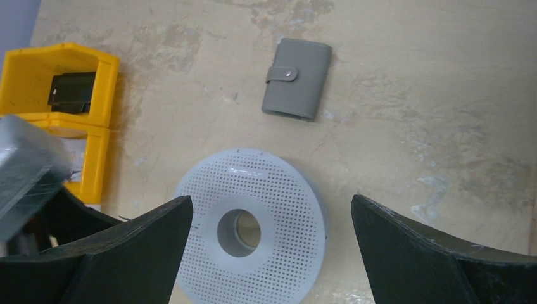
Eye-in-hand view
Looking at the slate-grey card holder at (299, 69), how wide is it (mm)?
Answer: 78 mm.
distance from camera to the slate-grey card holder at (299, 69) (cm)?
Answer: 37.1 cm.
